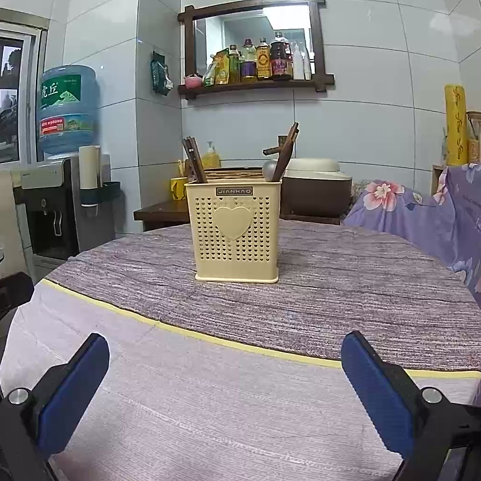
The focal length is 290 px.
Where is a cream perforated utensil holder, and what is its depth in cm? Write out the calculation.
Position in the image: (233, 214)
Endpoints: (191, 229), (278, 231)
Size in the image = √((278 − 191)² + (231 − 229)²) = 87 px
Real size ≈ 13.0 cm
Distance = focal length × real size ÷ size in the image = 290 × 13.0 ÷ 87 = 43.3 cm
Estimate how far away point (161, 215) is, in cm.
110.9
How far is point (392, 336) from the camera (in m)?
0.284
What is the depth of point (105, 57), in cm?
103.5
